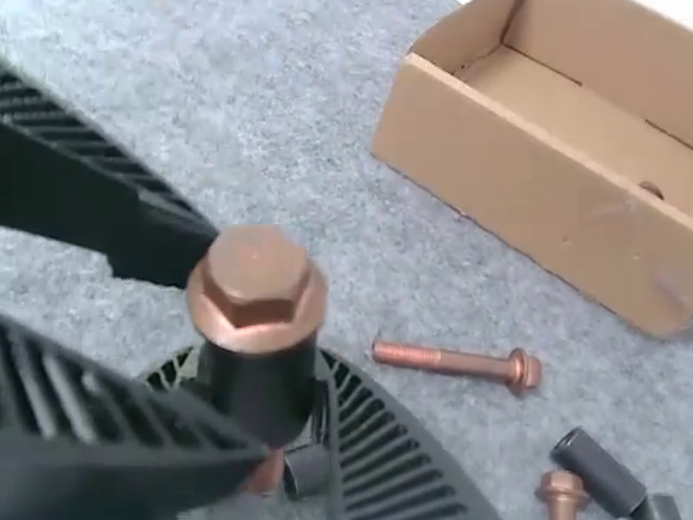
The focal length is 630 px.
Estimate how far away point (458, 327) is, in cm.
31.0
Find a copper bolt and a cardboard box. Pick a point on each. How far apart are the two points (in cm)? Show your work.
Copper bolt: pixel (517, 372), depth ≈ 28.6 cm
Cardboard box: pixel (552, 99), depth ≈ 44.2 cm
Difference in the image plane ≈ 17.7 cm
Depth difference = 44.2 - 28.6 = 15.6 cm
Distance = √(difference in the image plane² + depth difference²) = √(17.7² + 15.6²) = 23.6 cm
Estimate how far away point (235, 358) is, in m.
0.104
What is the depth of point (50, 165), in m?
0.095
